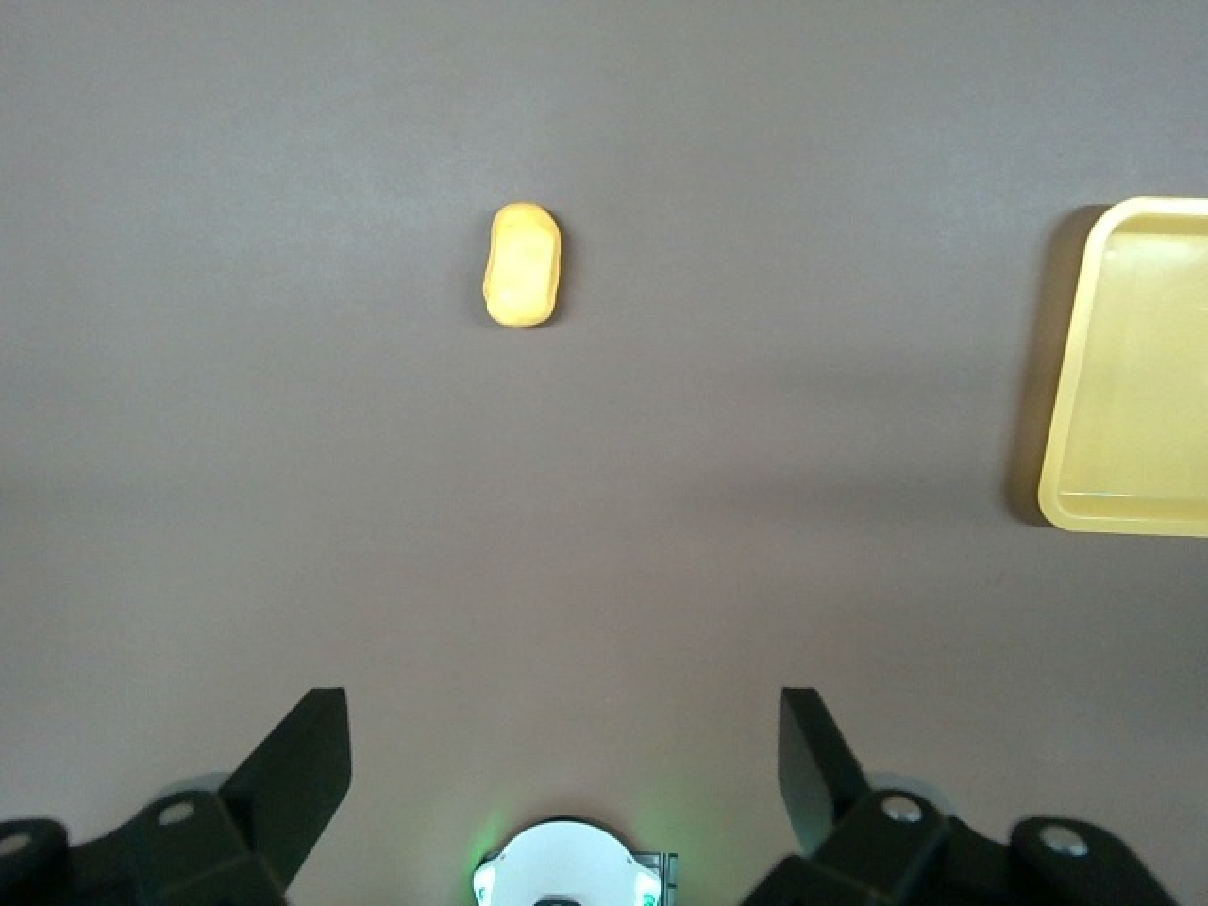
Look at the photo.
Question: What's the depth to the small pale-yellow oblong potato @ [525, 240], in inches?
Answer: I'd estimate 21.4 in.

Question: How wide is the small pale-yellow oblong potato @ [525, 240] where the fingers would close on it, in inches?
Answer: 2.1 in, roughly.

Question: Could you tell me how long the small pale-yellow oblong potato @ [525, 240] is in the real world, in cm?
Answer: 9.0 cm end to end.

